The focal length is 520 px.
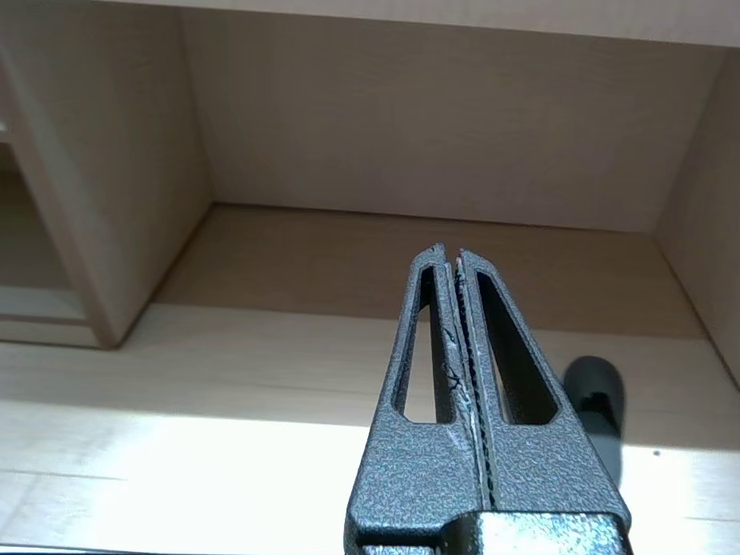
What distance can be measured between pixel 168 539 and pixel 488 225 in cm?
96.9

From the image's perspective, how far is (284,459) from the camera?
0.822 metres

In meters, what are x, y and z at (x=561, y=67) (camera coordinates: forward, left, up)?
(1.081, -0.413, 0.452)

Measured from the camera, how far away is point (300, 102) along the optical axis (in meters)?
1.205

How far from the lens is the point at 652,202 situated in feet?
4.045

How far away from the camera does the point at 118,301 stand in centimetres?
98.3

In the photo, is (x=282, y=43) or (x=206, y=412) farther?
(x=282, y=43)

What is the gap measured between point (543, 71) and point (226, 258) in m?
0.819

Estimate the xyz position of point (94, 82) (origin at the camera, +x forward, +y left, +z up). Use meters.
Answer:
(0.863, 0.437, 0.311)

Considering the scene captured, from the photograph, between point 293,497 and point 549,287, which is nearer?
point 293,497

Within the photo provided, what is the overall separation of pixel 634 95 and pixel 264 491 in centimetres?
107.9

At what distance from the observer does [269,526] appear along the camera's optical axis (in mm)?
740

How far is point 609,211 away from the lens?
1.260 metres

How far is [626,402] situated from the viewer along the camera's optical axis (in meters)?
0.892

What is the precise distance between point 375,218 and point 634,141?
2.123ft

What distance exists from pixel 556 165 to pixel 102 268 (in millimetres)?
984

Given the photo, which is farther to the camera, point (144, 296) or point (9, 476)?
point (144, 296)

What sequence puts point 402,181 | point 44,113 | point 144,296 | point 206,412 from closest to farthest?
point 44,113 < point 206,412 < point 144,296 < point 402,181

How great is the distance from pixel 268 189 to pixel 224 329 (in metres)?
0.451

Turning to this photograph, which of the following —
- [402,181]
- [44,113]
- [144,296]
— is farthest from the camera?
[402,181]

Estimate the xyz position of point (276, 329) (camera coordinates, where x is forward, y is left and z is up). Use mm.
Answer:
(1040, 181, -102)

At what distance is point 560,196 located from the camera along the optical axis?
1.254m

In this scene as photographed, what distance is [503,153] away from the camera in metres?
1.209
